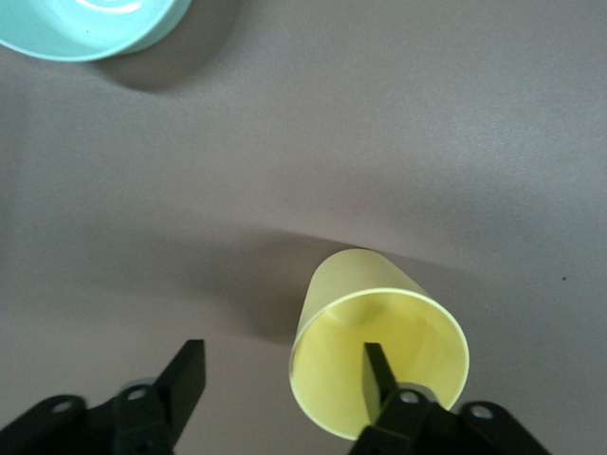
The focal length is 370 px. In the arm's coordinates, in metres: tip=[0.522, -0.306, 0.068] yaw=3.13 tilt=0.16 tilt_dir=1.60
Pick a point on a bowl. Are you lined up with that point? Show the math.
Bowl: at (60, 30)
Where the gripper would land: (289, 301)
Error right in the image: about -0.112 m
Error up in the image: about 0.158 m
Image right, in the arm's axes = (cos(yaw), sin(yaw)) = (cos(3.13), sin(3.13)) = (-1.000, 0.012)
Image up, in the arm's axes = (-sin(yaw), cos(yaw)) = (-0.012, -1.000)
Move = error right * image right + error up * image up = -0.112 * (-1.000, 0.012) + 0.158 * (-0.012, -1.000) = (0.110, -0.159) m
New position = tip + move = (0.522, -0.306) + (0.110, -0.159) = (0.632, -0.465) m
Length of the move = sqrt(0.110^2 + (-0.159)^2) = 0.193 m
Lined up (within 0.02 m)? 0.193 >= 0.02, so no
